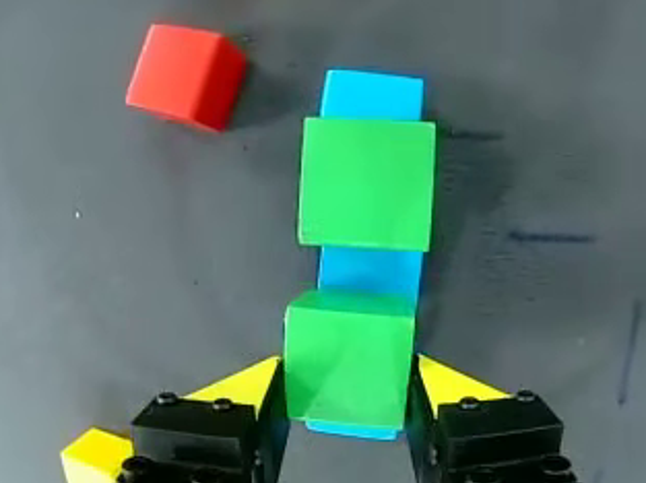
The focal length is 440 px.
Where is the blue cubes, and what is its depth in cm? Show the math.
Pixel: (372, 93)
Edge pixels: (323, 94), (424, 94)
Apparent size = 424 − 323 = 101 px
Physical size ≈ 3.0 cm
Depth = focal length × physical size ÷ apparent size = 440 × 3.0 ÷ 101 = 13.1 cm
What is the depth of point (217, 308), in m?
0.16
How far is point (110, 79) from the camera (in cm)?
16.3
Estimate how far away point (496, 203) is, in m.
0.15
